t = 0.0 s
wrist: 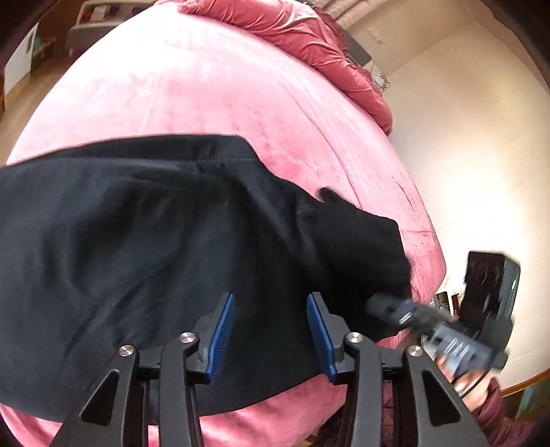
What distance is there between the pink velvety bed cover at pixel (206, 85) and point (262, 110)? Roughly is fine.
The real-world distance between the pink velvety bed cover at pixel (206, 85) and point (262, 110) is approximately 11 cm.
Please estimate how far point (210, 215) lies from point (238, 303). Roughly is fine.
In the real scene, point (210, 215) and point (238, 303) are separated by 8 cm, point to point.
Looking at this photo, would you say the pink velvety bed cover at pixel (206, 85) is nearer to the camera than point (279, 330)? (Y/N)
N.
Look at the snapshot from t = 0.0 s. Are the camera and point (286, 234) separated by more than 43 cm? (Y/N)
N.
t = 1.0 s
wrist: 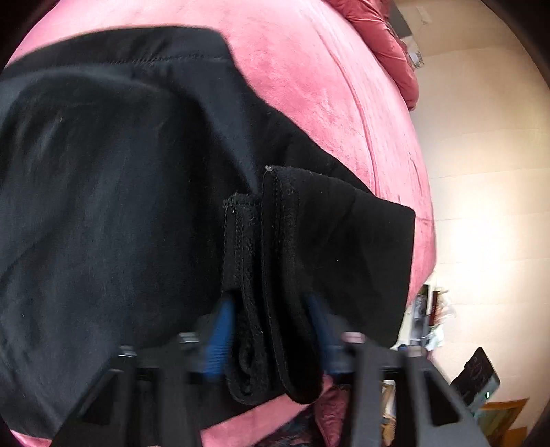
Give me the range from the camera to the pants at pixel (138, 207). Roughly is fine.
The pants at pixel (138, 207) is at a depth of 9 cm.
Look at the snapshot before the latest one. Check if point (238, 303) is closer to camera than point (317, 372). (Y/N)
Y.
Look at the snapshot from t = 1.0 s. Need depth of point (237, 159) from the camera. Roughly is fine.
Relative to the camera, point (237, 159) sits at a depth of 12 cm.
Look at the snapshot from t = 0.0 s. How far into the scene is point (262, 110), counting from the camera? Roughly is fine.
Point (262, 110) has a depth from the camera of 31 cm.
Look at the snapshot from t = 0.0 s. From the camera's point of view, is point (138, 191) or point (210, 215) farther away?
Comparing how far point (210, 215) and point (138, 191) are from the camera, the farther is point (210, 215).
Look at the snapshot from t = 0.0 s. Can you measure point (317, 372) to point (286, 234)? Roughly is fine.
Between point (317, 372) and point (286, 234), the distance is 17 cm.
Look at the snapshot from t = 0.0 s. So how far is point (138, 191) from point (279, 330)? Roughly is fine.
Point (138, 191) and point (279, 330) are 18 cm apart.
